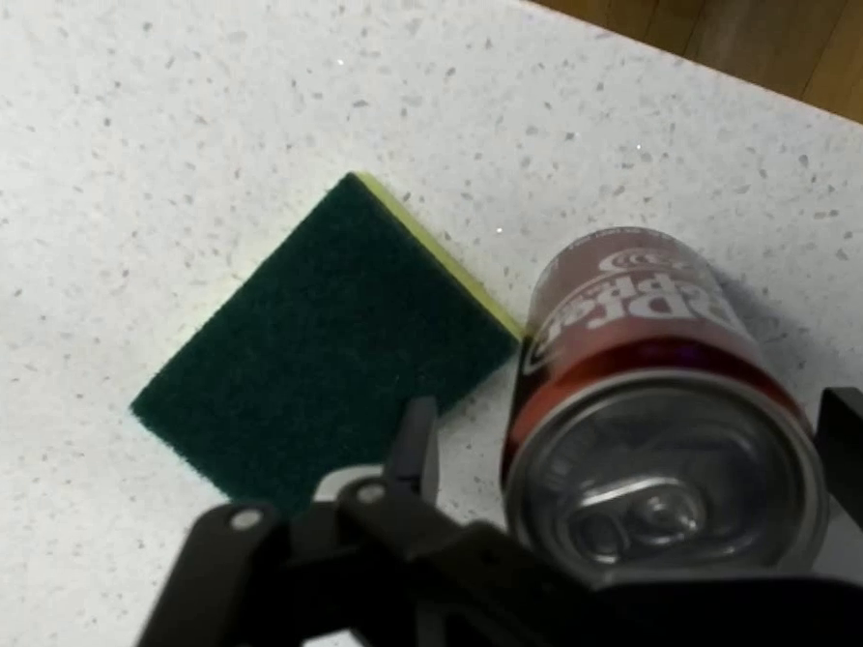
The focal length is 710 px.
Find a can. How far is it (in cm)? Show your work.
Pixel: (662, 470)
Edges: (511, 414), (786, 392)
Span in the image = √((786 - 511)² + (414 - 392)²) = 276 px
True span ≈ 5.1 cm
Distance from the camera = focal length × true span / span in the image = 710 × 5.1 / 276 = 13.1 cm
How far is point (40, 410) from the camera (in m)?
0.250
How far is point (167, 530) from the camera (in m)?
0.264
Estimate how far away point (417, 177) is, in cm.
20.8
